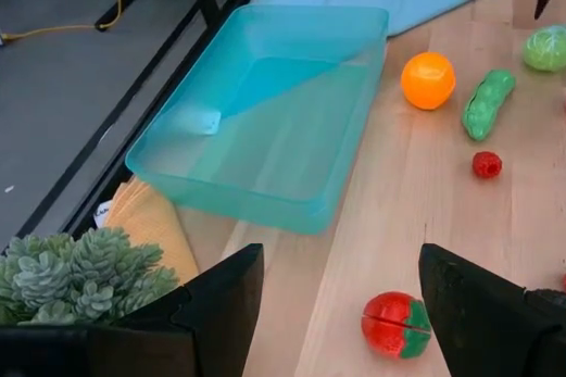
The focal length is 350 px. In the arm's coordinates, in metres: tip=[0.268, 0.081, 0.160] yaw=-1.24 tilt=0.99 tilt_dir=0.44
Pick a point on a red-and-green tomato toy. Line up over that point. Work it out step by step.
Red-and-green tomato toy: pixel (397, 327)
Spot straight below the gripper: (366, 370)
Offset right in the picture: about 0.022 m
Offset up in the picture: about 0.018 m
Picture right, in the arm's axes = (cos(yaw), sin(yaw)) = (cos(-1.24), sin(-1.24)) = (0.325, -0.946)
Picture up, in the arm's axes = (-sin(yaw), cos(yaw)) = (0.946, 0.325)
Move = offset right * picture right + offset up * picture up = 0.022 * (0.325, -0.946) + 0.018 * (0.946, 0.325) = (0.024, -0.015) m
Goal = tip + move = (0.268, 0.081) + (0.024, -0.015) = (0.292, 0.066) m
Length of the move = sqrt(0.024^2 + (-0.015)^2) = 0.028 m
Already lined up (within 0.02 m)? 0.028 >= 0.02, so no
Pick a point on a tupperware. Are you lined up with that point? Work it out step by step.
Tupperware: pixel (244, 148)
Spot straight below the gripper: (366, 370)
Offset right in the picture: about -0.111 m
Offset up in the picture: about 0.222 m
Picture right, in the arm's axes = (cos(yaw), sin(yaw)) = (cos(-1.24), sin(-1.24)) = (0.325, -0.946)
Picture up, in the arm's axes = (-sin(yaw), cos(yaw)) = (0.946, 0.325)
Move = offset right * picture right + offset up * picture up = -0.111 * (0.325, -0.946) + 0.222 * (0.946, 0.325) = (0.174, 0.177) m
Goal = tip + move = (0.268, 0.081) + (0.174, 0.177) = (0.442, 0.258) m
Length of the move = sqrt(0.174^2 + 0.177^2) = 0.248 m
Lined up (within 0.02 m)? 0.248 >= 0.02, so no
